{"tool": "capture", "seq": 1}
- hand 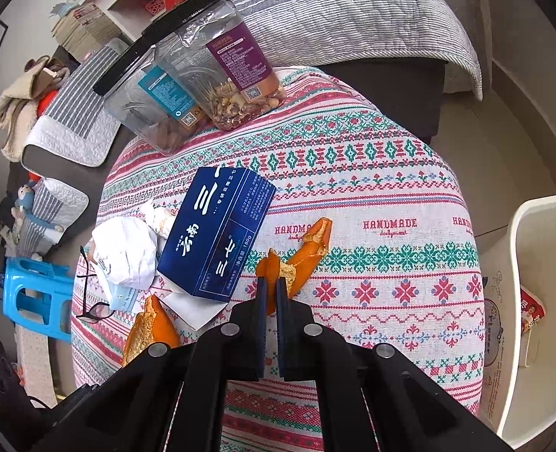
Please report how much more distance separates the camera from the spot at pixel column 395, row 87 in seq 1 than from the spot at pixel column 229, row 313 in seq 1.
3.9 inches

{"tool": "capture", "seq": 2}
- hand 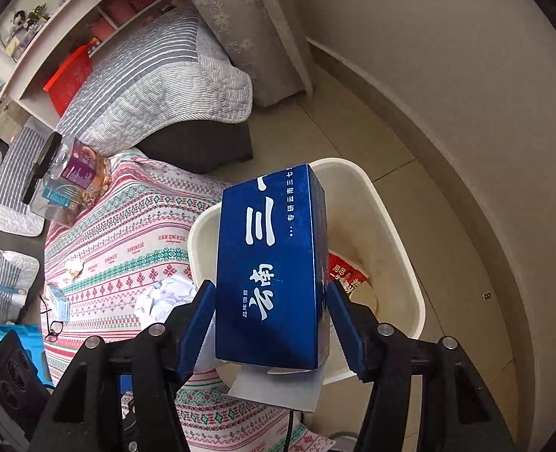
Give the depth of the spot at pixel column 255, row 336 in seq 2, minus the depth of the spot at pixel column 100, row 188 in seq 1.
-21.5 inches

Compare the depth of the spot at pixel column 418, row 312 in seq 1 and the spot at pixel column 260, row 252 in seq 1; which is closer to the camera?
the spot at pixel column 418, row 312 in seq 1

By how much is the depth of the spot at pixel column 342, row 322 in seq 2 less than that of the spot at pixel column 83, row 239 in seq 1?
33.0 inches

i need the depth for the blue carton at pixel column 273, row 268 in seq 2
4.3 inches

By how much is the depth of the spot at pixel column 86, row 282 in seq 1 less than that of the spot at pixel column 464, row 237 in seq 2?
3.5 inches

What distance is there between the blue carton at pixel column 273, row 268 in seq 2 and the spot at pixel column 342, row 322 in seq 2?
1.6 inches

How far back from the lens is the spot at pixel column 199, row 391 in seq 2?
8.1 inches

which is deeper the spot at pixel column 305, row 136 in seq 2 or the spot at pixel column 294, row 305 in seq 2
the spot at pixel column 305, row 136 in seq 2

